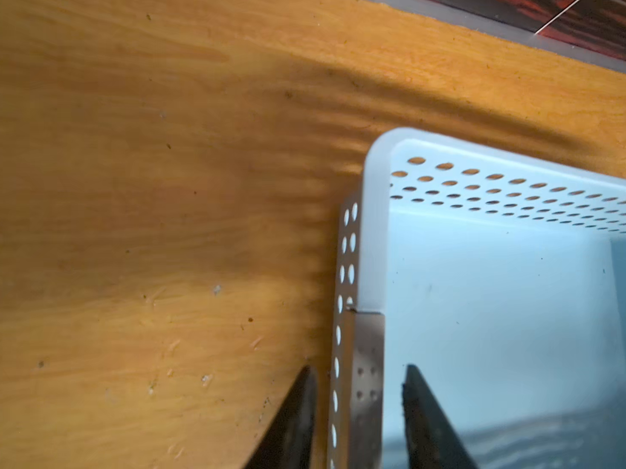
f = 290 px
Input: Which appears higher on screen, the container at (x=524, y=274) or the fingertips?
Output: The container at (x=524, y=274)
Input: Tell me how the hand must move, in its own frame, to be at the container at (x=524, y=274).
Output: Right 13.6 cm / down 5.1 cm / forward 11.6 cm
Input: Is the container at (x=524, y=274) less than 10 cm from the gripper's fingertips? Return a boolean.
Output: False
